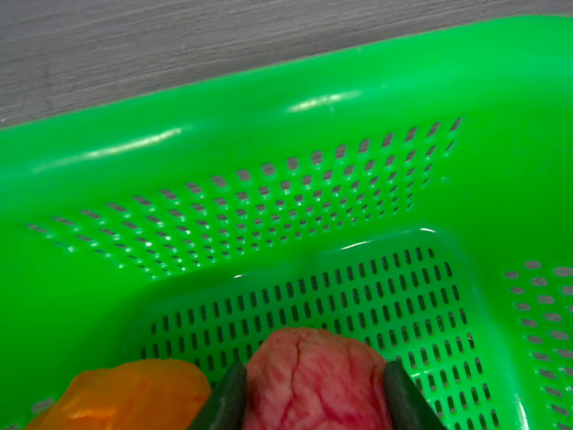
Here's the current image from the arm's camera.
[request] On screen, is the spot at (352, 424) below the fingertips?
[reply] yes
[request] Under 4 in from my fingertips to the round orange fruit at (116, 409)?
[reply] yes
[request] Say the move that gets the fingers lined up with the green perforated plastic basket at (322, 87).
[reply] 0.0 in left; 3.2 in up
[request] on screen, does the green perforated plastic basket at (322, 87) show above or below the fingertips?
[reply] above
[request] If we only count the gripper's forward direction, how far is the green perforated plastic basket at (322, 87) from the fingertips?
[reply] 0.5 in
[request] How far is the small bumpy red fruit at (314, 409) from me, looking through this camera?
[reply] 3.1 in
